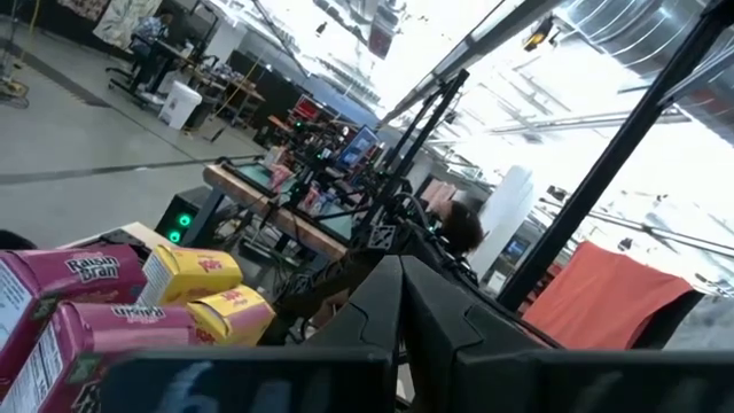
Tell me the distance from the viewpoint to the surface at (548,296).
That's 367.9 centimeters.
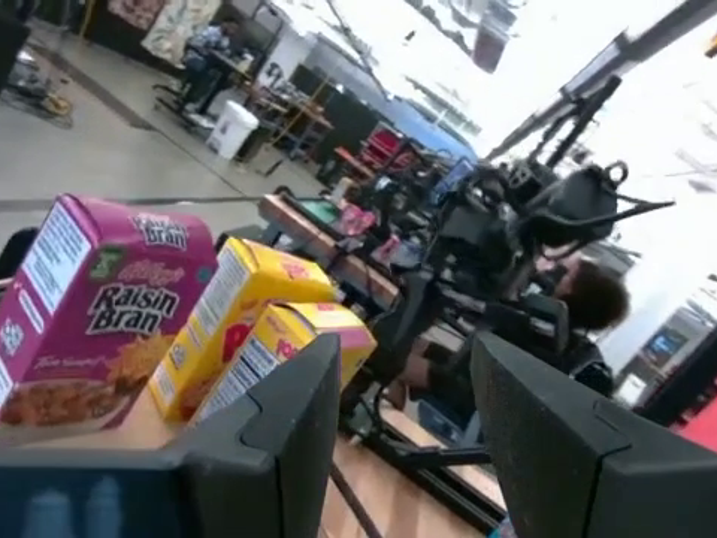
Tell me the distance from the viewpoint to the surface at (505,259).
That's 45.2 centimeters.
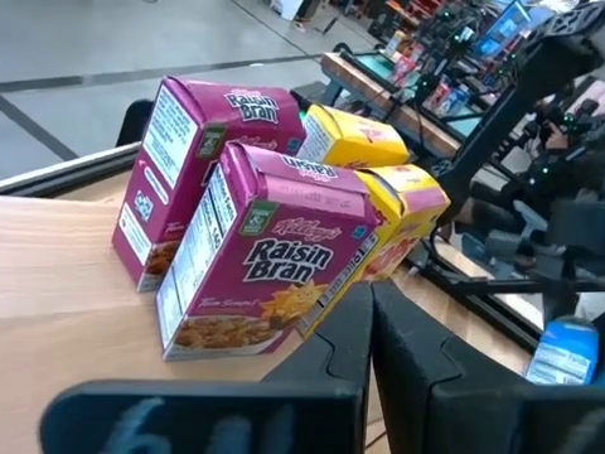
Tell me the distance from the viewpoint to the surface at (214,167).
That's 21.4 centimeters.
